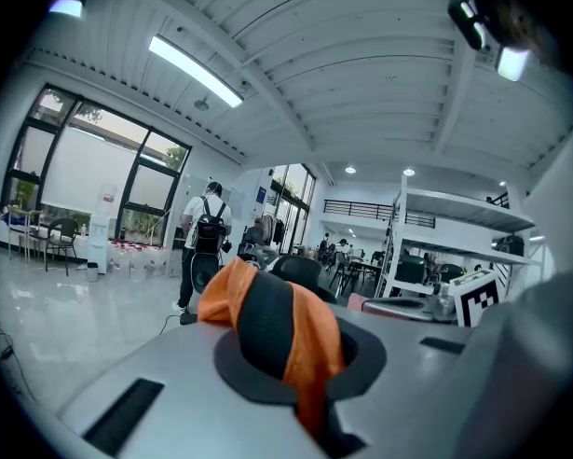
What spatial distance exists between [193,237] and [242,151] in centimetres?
258.9

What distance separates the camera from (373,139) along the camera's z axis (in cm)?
169.0

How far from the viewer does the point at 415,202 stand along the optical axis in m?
1.162

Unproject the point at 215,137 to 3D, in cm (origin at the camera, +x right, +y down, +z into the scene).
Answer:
(-155.1, -200.0, 256.3)

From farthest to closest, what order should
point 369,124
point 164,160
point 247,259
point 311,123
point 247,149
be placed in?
1. point 247,259
2. point 247,149
3. point 164,160
4. point 311,123
5. point 369,124

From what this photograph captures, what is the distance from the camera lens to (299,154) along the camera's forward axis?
2.412 meters

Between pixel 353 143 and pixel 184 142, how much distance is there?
318.0 centimetres

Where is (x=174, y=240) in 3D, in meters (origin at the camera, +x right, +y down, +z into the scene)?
(-2.066, 0.202, 2.212)

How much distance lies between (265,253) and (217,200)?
190.2 centimetres

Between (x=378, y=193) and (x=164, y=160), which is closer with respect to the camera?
(x=164, y=160)

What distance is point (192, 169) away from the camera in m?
2.499

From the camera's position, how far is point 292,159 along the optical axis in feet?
8.260

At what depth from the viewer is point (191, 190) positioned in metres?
2.185

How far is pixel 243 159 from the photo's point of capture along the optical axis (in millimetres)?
3275

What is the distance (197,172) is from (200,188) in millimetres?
640

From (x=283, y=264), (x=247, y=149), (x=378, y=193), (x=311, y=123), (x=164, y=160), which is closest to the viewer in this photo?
(x=283, y=264)

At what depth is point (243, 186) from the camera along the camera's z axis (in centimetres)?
353.9

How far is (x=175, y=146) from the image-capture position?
2231 mm

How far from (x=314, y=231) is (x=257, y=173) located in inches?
128.87

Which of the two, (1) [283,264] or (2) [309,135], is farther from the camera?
(2) [309,135]

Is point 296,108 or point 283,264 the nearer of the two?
point 283,264

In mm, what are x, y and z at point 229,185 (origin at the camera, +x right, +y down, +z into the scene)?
(-1392, -1082, 3226)

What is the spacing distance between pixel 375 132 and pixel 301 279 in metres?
2.176
